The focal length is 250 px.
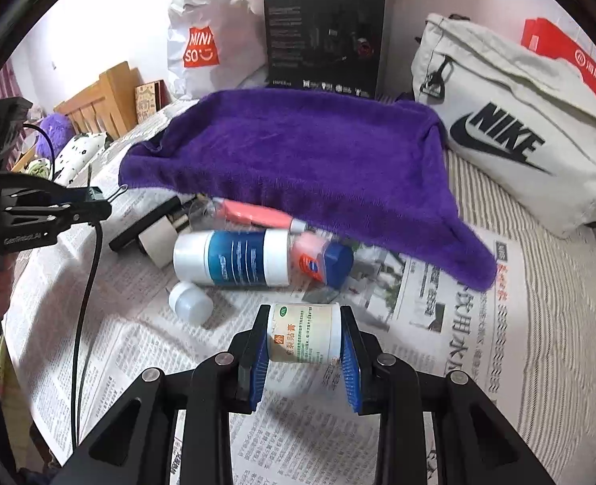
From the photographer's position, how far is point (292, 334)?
0.09m

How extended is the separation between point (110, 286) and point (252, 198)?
14.6 centimetres

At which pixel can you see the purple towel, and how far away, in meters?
(301, 154), 0.254 meters

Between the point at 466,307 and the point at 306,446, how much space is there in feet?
0.46

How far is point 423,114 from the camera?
10.06 inches

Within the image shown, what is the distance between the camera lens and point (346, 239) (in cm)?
18.8

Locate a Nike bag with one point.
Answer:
(516, 126)

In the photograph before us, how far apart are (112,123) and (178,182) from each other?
3.285 ft

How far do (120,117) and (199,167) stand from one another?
2.784 feet

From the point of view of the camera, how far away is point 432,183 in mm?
186

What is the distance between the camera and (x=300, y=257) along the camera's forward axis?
15.0 centimetres

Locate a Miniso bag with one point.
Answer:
(209, 38)

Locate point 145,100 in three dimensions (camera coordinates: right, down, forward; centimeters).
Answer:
(-54.9, -51.2, 64.8)

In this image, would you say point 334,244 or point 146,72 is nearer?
point 334,244

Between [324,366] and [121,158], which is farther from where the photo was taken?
[121,158]

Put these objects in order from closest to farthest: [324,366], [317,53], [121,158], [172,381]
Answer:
[172,381] < [324,366] < [121,158] < [317,53]

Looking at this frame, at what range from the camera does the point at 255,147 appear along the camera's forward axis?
26.8cm

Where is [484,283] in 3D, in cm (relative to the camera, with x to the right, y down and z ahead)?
(13.8, 2.9, 14.2)

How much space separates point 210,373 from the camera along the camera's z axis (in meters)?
0.07

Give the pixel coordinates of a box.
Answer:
(325,34)

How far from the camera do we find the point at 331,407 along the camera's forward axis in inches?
4.41

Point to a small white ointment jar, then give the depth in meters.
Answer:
(305, 332), 0.093 meters
